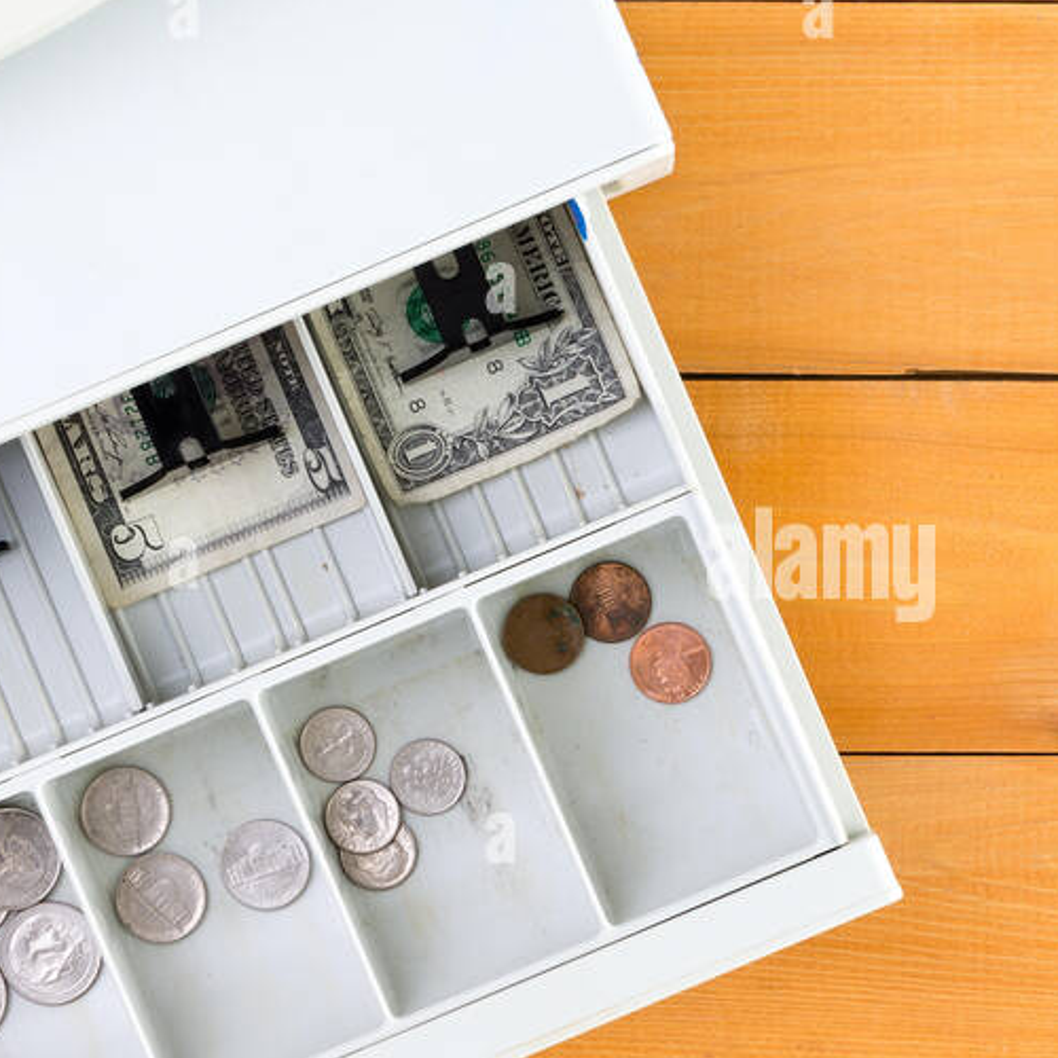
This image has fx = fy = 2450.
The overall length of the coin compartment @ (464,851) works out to 9cm.
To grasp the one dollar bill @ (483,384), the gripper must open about 7cm.
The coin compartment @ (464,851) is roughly 6cm across.
